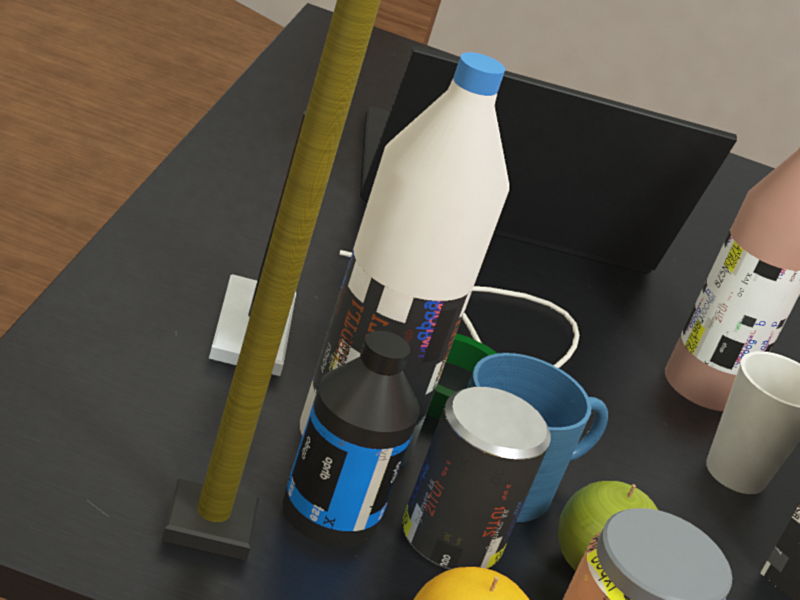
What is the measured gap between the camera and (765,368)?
1140 mm

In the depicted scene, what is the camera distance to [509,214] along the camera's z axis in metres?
1.371

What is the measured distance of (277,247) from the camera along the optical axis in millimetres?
800

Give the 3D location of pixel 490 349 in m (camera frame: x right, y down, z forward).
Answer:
(0.076, 0.041, 1.163)

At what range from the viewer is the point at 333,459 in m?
0.905

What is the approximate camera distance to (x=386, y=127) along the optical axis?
1299mm

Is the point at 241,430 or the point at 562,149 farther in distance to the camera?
the point at 562,149

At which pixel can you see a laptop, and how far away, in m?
(572, 163), 1.312 m

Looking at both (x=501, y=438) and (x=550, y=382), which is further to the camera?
(x=550, y=382)

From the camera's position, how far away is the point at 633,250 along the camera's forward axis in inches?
54.85

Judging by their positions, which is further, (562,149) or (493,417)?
(562,149)

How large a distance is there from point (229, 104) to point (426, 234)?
0.619 m

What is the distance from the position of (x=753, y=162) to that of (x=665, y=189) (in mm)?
491

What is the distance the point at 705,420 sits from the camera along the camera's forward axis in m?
1.213

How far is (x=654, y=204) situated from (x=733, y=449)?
0.310 meters

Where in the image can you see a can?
(475, 478)

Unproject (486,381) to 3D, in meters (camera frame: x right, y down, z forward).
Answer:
(0.065, 0.061, 1.045)

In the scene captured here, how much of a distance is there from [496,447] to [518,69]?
9.684ft

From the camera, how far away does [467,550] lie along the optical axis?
93.9 centimetres
